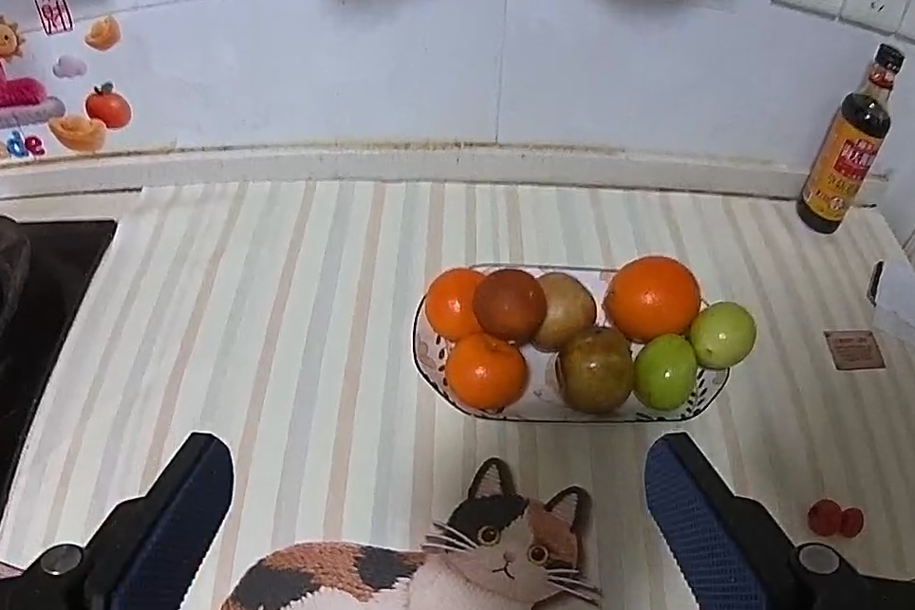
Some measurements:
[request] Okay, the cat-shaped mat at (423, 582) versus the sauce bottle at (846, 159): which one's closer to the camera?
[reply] cat-shaped mat
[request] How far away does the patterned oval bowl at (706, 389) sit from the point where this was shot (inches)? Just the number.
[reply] 17.4
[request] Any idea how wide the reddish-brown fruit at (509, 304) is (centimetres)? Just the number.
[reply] 5.5
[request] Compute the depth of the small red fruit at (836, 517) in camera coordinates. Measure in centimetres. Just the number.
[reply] 35.8
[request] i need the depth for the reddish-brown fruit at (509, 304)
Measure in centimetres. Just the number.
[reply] 41.8
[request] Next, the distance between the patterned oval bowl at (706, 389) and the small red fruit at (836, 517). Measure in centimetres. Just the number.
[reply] 16.3
